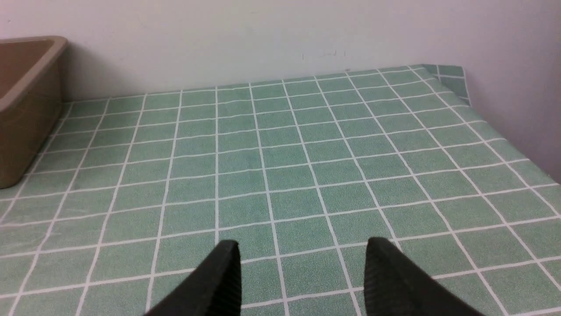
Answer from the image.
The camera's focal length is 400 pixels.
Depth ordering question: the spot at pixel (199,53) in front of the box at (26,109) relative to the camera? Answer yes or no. No
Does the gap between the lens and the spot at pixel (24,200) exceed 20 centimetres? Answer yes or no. Yes
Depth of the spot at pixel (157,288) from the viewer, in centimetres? 29.2 centimetres
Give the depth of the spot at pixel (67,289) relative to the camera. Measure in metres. 0.295 metres
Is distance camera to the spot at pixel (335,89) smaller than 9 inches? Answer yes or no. No
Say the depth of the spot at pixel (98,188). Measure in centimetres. 39.1 centimetres
